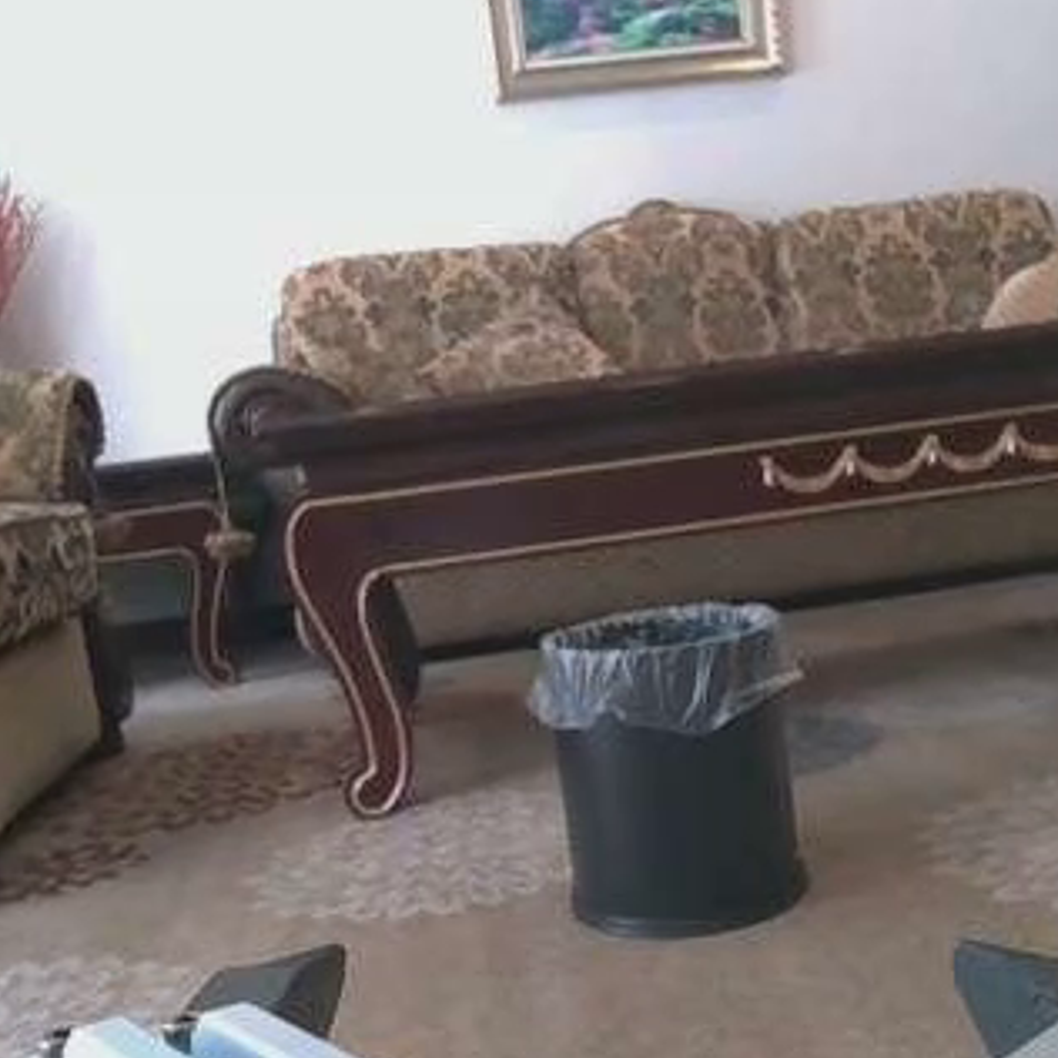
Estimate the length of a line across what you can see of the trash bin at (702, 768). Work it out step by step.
True size ≈ 19.9 cm
Edges: (562, 788), (784, 757)
Apparent size = √((784 − 562)² + (788 − 757)²) = 224 px
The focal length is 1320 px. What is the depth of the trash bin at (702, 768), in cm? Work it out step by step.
Distance = focal length × true size / apparent size = 1320 × 19.9 / 224 = 117.3 cm
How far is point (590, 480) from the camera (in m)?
1.652
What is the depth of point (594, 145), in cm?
358.5
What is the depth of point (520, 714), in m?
2.195
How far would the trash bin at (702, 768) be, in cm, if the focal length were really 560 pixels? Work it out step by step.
Distance = focal length × true size / apparent size = 560 × 19.9 / 224 = 49.8 cm
